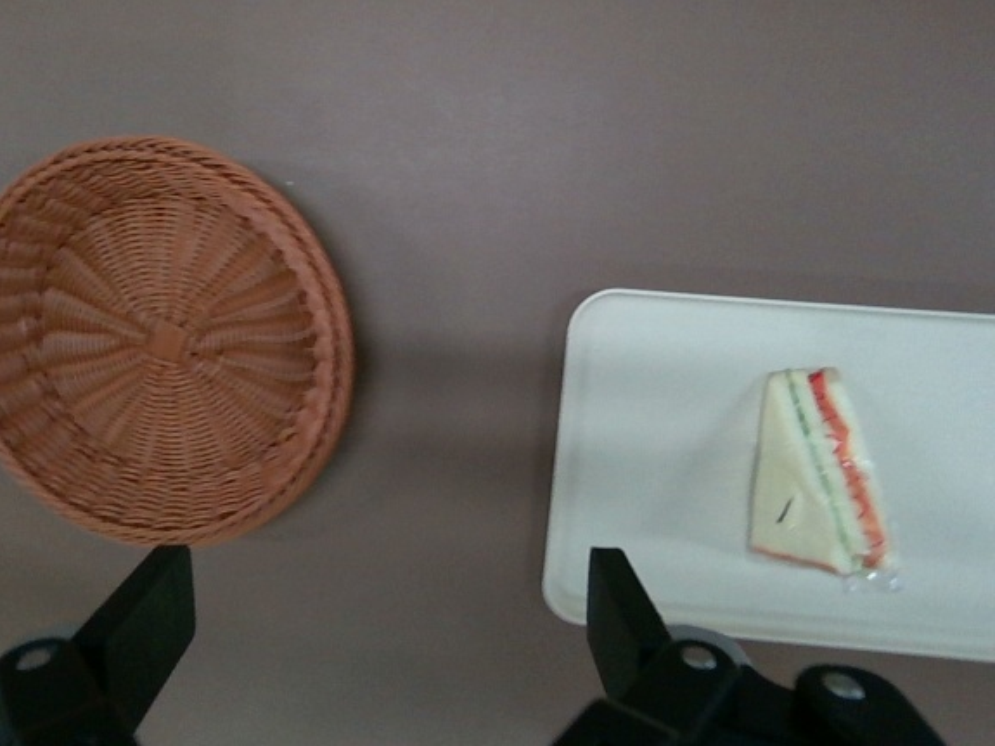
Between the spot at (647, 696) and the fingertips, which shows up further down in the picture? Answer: the spot at (647, 696)
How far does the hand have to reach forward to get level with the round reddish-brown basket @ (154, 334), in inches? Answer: 13.9
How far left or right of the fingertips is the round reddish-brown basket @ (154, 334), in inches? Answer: left 8.2
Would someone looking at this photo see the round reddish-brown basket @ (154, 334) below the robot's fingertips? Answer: no
